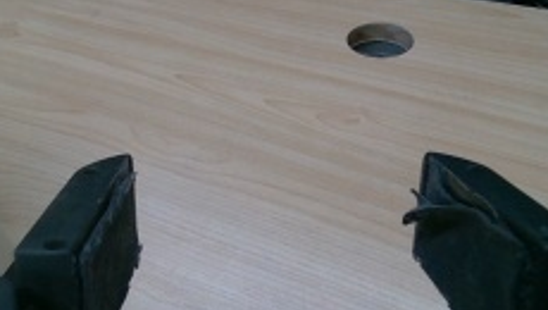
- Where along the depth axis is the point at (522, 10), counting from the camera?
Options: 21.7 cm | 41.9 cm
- 41.9 cm
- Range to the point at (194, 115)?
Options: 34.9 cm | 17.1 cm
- 34.9 cm
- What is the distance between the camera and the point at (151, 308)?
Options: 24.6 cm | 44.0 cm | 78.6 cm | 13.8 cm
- 24.6 cm
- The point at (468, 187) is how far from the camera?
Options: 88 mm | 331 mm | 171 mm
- 88 mm
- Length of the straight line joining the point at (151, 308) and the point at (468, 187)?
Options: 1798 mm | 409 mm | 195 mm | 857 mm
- 195 mm
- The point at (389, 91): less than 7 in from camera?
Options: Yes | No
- No
